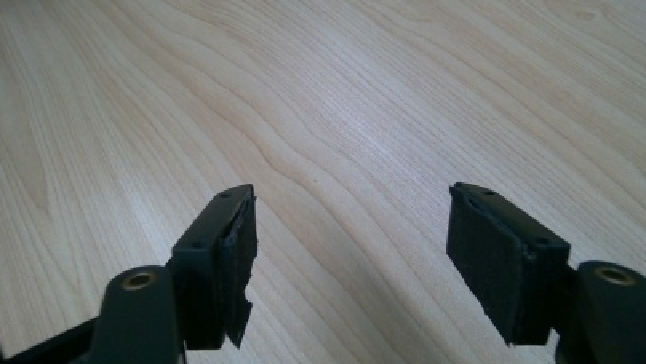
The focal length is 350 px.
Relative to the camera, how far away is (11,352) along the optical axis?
0.15 metres

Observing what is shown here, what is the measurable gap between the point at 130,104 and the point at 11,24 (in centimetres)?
12.8

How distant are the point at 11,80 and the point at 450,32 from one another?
0.27m

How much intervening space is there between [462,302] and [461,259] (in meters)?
0.06

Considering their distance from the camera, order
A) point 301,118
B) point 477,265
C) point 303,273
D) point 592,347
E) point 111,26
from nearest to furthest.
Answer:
point 592,347 < point 477,265 < point 303,273 < point 301,118 < point 111,26

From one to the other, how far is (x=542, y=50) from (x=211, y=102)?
18.5 centimetres

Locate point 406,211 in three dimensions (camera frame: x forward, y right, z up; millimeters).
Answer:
(159, 39, -14)

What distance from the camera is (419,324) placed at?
0.14 meters

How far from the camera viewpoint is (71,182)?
0.18m

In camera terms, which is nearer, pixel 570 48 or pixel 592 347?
pixel 592 347

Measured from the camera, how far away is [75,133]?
197 mm

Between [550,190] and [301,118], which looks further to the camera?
[301,118]

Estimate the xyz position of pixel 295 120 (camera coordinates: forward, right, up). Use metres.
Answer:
(0.186, -0.015, 0.033)

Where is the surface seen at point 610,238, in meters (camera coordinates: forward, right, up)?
(0.147, 0.122, -0.024)

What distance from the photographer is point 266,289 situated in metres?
0.15

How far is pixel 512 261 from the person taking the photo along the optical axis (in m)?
0.07

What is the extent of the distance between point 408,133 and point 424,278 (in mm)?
72

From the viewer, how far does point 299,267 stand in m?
0.15

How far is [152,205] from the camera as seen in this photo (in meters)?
0.17

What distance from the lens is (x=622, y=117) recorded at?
169 millimetres

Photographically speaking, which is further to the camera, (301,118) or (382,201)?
(301,118)

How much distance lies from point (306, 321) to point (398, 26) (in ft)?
0.56

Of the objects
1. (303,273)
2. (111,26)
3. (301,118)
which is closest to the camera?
(303,273)
